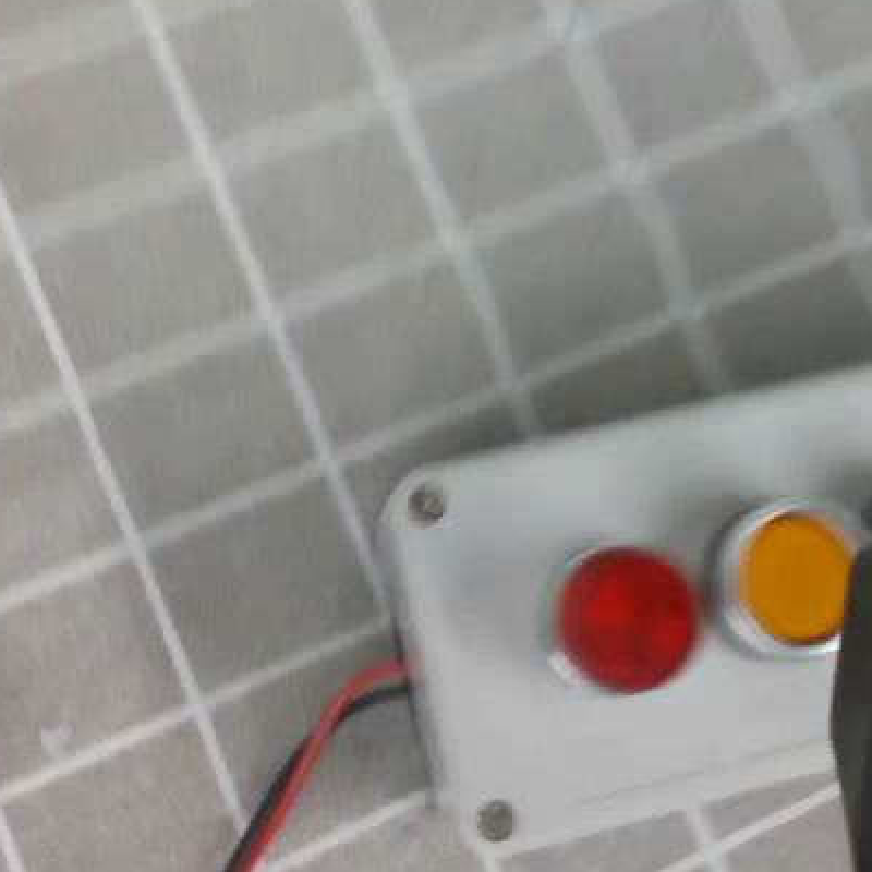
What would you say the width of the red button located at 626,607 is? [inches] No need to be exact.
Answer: 1 in.
